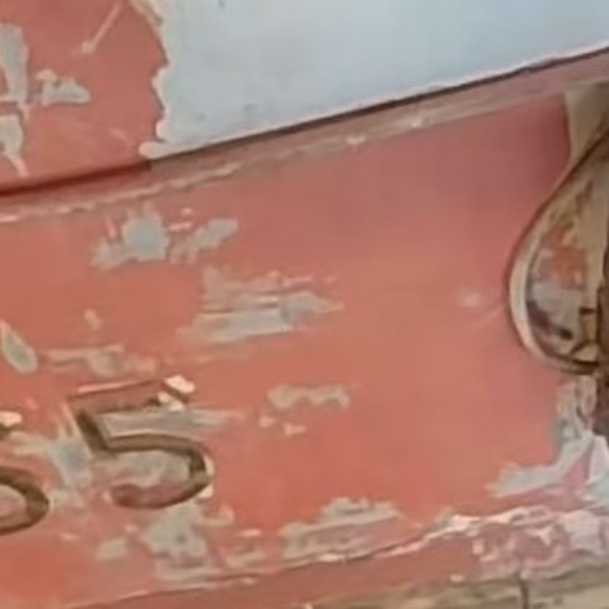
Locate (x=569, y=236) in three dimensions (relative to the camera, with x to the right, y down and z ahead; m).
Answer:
(0.105, -0.027, 0.492)

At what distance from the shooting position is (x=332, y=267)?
0.504m

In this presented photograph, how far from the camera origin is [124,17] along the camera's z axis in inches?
15.83

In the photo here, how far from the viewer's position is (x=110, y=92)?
1.396ft

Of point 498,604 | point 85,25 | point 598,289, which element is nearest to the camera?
point 85,25

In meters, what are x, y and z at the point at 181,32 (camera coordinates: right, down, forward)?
(-0.039, -0.087, 0.407)

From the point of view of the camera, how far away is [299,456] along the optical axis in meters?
0.612

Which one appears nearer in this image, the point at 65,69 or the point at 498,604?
the point at 65,69

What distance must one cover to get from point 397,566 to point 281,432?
14.0cm

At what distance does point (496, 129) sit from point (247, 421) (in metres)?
0.200

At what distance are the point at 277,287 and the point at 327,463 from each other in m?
0.142

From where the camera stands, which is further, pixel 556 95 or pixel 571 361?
pixel 571 361

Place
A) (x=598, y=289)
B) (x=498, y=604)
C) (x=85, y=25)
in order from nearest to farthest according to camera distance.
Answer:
1. (x=85, y=25)
2. (x=598, y=289)
3. (x=498, y=604)

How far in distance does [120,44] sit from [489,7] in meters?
0.119

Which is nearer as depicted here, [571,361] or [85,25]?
[85,25]

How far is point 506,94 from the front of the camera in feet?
1.403

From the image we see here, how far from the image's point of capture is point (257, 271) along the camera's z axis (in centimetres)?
50.3

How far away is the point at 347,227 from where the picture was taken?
485mm

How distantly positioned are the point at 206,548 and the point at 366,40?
0.340 meters

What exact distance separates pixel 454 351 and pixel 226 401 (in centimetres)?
10.3

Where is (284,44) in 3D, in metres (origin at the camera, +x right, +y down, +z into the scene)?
(-0.007, -0.085, 0.412)

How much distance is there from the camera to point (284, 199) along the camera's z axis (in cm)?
46.8

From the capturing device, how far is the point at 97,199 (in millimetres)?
449
